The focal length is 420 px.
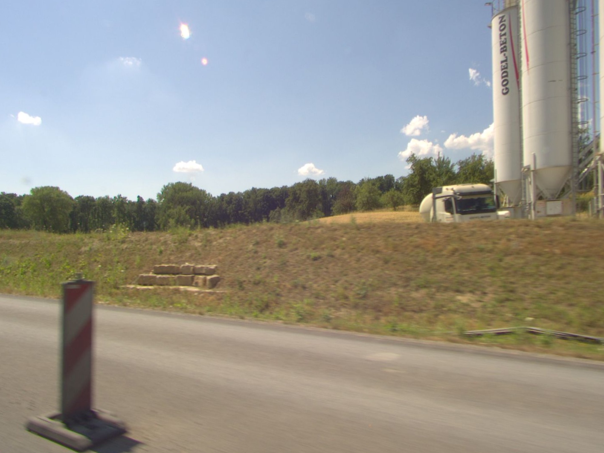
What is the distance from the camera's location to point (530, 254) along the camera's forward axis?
35.9 ft

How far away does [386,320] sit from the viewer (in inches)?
393

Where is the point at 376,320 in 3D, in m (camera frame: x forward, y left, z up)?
(10.15, -1.78, -2.20)

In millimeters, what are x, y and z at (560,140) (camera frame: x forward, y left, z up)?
(25660, -15290, 4838)

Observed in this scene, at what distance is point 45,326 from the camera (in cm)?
768

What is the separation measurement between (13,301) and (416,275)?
441 inches

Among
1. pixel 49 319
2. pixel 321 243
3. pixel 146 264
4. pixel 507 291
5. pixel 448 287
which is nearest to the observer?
pixel 49 319

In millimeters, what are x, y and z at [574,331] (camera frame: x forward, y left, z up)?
(8298, -5286, -1962)

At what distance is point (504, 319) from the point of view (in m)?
9.12

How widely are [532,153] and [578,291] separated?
1986cm

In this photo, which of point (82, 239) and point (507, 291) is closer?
point (507, 291)

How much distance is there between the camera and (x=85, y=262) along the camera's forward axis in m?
18.6

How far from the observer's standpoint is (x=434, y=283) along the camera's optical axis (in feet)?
36.0

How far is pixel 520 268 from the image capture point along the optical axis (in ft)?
34.7

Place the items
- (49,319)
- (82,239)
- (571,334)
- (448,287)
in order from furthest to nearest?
1. (82,239)
2. (448,287)
3. (49,319)
4. (571,334)

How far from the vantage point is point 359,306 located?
1096 centimetres

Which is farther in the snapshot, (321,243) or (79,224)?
(79,224)

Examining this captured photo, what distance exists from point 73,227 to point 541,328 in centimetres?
2524

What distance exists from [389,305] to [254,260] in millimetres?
5545

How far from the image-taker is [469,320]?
9401 mm

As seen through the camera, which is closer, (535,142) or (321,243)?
(321,243)

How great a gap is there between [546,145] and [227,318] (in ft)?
80.0

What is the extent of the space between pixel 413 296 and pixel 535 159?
20264mm
